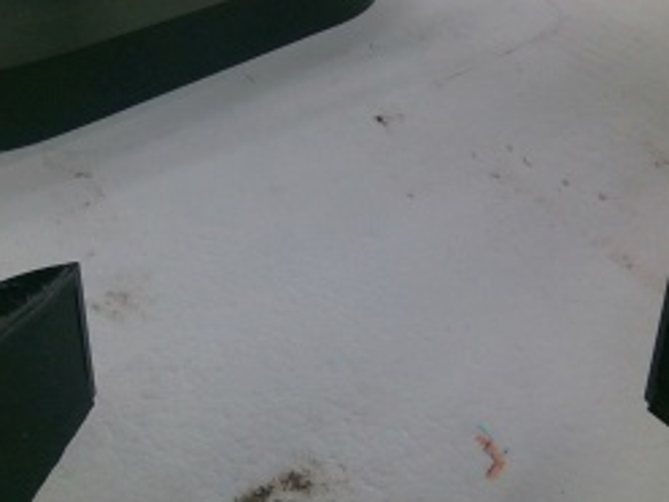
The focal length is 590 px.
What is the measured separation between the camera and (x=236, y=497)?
0.433 feet

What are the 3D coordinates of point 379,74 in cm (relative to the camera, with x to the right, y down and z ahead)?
(1.9, -7.8, 25.9)

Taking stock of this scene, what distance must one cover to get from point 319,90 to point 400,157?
0.050 meters

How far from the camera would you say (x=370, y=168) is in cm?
21.6

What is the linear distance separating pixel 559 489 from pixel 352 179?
117mm

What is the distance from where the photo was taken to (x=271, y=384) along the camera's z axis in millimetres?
152

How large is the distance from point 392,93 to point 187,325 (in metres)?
0.142

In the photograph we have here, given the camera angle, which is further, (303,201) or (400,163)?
(400,163)

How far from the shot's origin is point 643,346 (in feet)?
0.583

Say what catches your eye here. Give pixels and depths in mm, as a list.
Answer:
- tray [74, 60]: 192 mm

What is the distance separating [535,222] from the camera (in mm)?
208

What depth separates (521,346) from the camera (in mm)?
172

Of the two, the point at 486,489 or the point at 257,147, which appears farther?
the point at 257,147

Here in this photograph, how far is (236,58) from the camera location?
246 millimetres

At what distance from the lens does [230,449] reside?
139 mm

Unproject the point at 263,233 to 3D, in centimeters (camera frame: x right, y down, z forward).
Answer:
(-2.3, -0.6, 18.7)

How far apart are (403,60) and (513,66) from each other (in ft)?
0.178

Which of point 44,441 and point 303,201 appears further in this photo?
point 303,201
